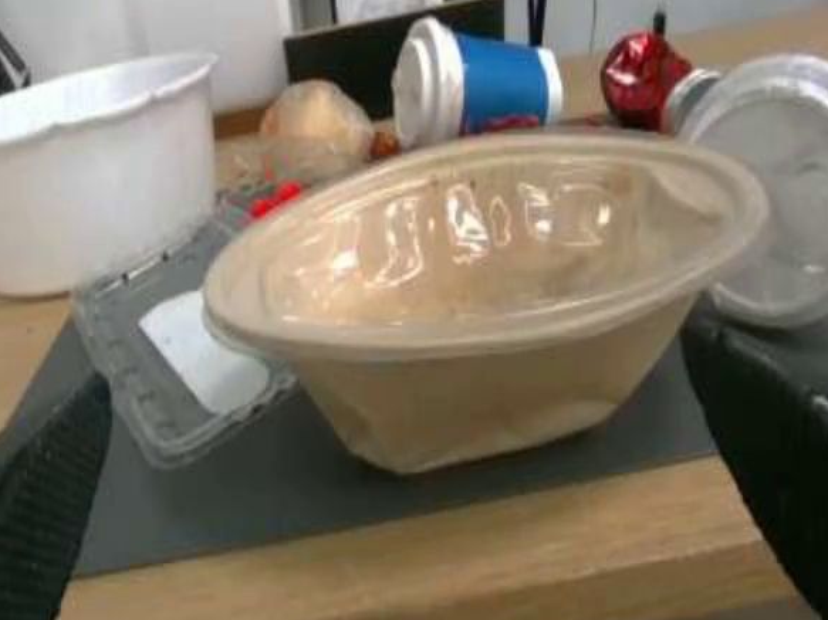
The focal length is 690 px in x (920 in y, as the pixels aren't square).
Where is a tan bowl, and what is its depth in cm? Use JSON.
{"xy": [455, 335], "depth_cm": 19.7}
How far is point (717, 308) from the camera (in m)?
0.30
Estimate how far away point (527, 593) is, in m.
0.21
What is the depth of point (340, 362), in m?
0.22
